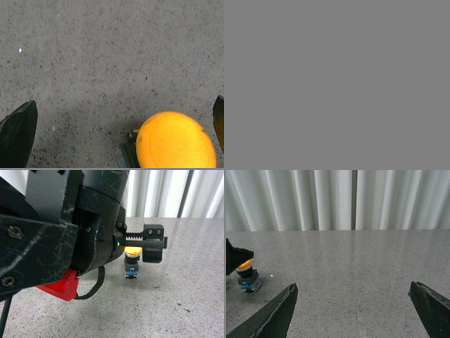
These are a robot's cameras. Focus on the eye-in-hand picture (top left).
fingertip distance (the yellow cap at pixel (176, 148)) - 3 cm
